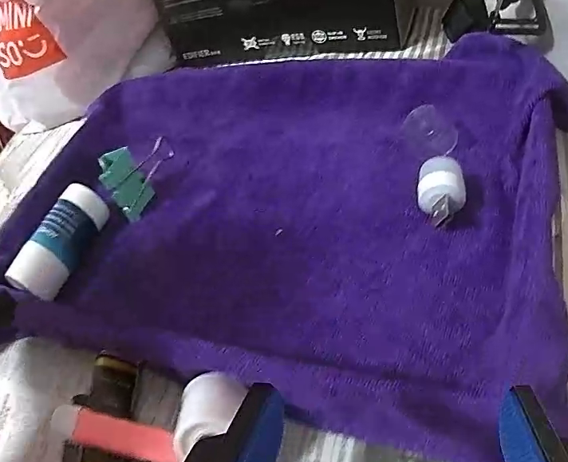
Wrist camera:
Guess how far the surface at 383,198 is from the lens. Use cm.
25.9 cm
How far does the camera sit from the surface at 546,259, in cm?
17.1 cm
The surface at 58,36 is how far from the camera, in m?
0.367 m
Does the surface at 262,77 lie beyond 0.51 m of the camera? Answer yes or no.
No
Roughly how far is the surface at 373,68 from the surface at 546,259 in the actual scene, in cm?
17.4 cm
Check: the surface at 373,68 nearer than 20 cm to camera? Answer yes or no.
No
